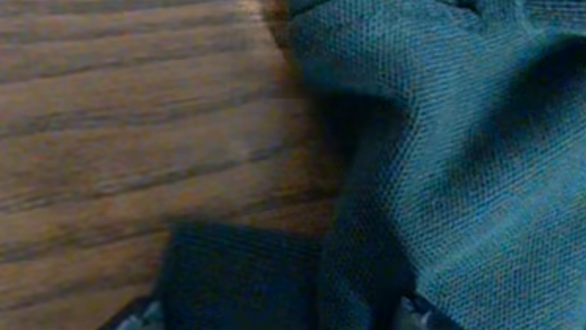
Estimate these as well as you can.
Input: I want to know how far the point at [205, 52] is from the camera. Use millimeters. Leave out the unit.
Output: 102
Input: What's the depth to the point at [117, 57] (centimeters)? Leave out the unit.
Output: 9.6
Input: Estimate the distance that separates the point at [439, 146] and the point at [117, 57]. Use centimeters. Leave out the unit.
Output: 6.3
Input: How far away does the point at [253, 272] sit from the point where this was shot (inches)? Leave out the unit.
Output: 4.0
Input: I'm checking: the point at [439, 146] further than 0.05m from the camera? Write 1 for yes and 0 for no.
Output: 1
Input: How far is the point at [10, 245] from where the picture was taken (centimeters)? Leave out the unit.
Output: 9.1
